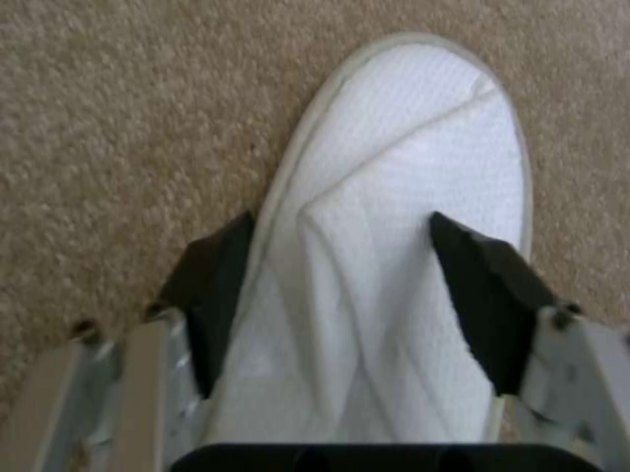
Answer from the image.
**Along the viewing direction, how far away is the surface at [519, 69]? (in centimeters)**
roughly 20.9 centimeters

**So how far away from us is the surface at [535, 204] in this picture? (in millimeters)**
roughly 175 millimeters

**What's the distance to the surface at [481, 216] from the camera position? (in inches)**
roughly 6.0 inches

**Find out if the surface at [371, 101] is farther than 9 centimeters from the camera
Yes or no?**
yes

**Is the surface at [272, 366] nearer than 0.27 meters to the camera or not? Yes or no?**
yes

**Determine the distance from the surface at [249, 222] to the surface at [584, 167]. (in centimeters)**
roughly 20.9 centimeters

